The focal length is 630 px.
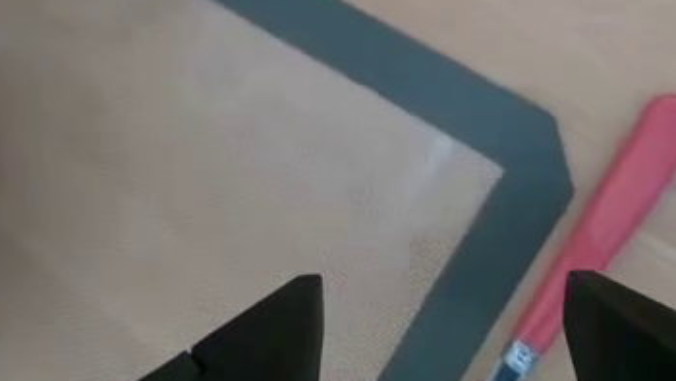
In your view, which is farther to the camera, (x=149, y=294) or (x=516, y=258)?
(x=149, y=294)

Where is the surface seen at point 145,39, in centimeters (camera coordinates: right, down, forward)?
(-7.9, -6.3, 26.6)

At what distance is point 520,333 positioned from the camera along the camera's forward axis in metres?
0.208

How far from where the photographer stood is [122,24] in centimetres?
27.0

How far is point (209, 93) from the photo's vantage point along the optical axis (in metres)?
0.257

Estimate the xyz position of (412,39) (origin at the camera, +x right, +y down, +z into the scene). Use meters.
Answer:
(0.028, -0.056, 0.231)

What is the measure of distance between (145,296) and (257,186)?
67mm

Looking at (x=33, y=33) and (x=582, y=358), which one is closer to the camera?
(x=582, y=358)

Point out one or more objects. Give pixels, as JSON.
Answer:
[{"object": "fork", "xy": [553, 302]}]

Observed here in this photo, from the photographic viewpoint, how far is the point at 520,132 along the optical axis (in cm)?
21.8

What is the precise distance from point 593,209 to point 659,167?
0.083ft

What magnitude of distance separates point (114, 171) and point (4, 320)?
3.38 inches

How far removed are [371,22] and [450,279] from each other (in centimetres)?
10.0

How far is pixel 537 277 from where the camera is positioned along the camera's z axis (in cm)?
21.5

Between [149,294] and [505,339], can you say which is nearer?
[505,339]

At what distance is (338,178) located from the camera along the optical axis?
239 mm

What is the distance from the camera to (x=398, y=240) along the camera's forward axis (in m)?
0.231

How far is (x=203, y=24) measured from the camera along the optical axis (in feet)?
0.847
